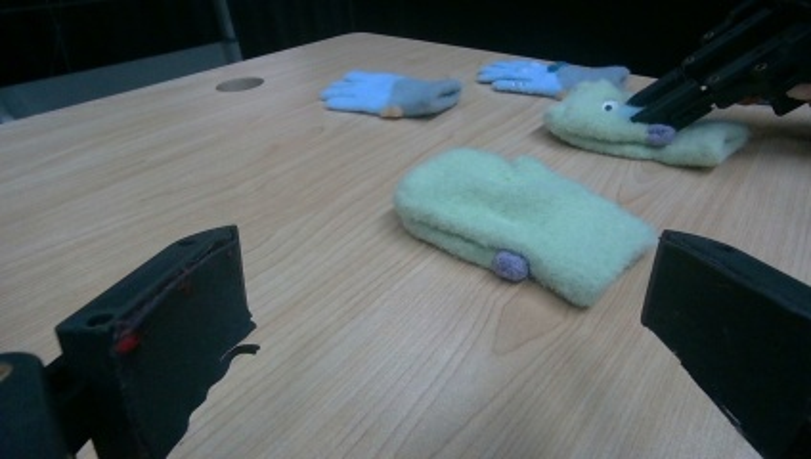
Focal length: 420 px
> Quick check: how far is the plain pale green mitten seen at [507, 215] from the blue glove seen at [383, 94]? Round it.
Somewhere around 0.21 m.
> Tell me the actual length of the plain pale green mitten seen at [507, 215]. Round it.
It's 0.11 m long.
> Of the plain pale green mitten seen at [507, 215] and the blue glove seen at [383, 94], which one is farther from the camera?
The blue glove is deeper.
